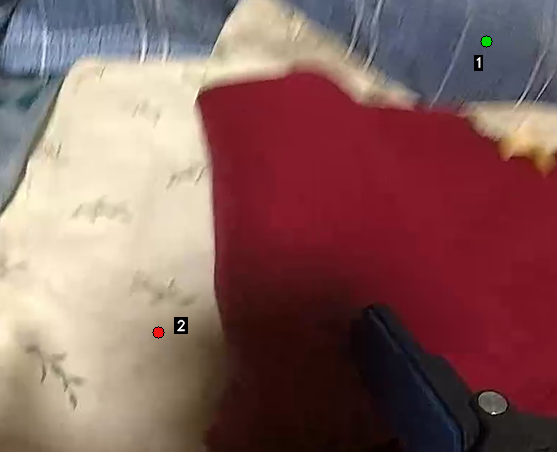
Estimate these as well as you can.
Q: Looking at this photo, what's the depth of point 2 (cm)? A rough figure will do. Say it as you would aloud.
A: Thirteen centimetres
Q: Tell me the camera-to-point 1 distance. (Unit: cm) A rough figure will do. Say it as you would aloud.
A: Twenty-four centimetres
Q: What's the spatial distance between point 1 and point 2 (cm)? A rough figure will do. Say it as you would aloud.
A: Twenty-five centimetres
